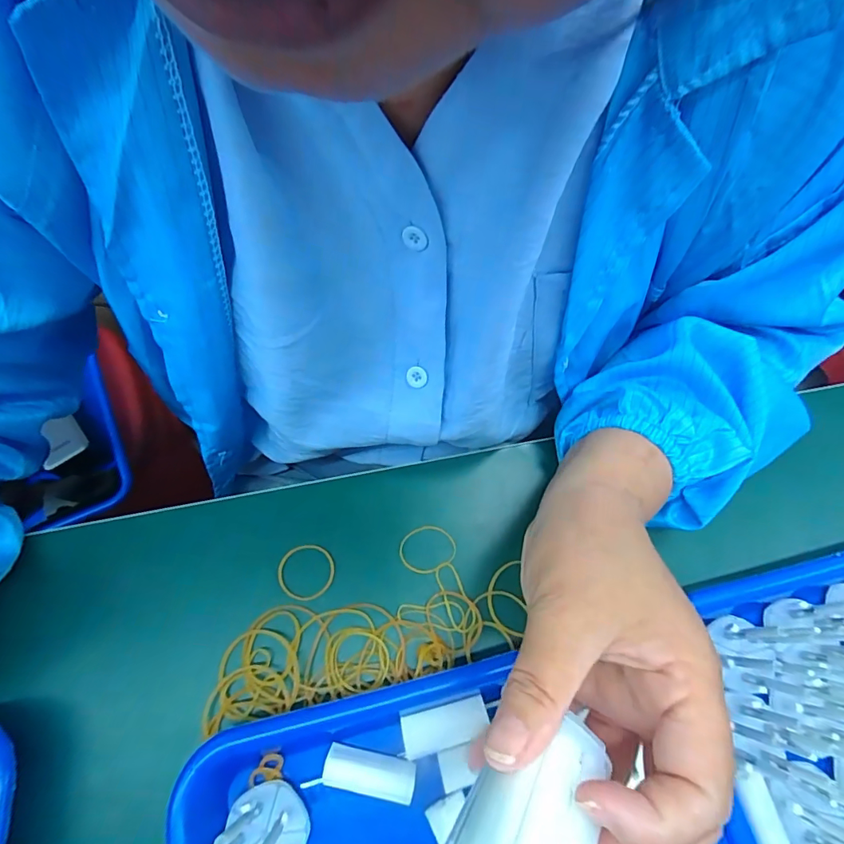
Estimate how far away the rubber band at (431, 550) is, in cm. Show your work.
Opposite edges: (398, 550), (456, 550)
Physical size: about 3.7 cm
Apparent size = 456 - 398 = 58 px
Focal length: about 450 px
Distance = focal length * physical size / apparent size = 450 * 3.7 / 58 = 28.7 cm
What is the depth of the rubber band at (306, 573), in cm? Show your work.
Opposite edges: (276, 573), (336, 573)
Physical size: about 3.6 cm
Apparent size = 336 - 276 = 60 px
Distance = focal length * physical size / apparent size = 450 * 3.6 / 60 = 27.0 cm
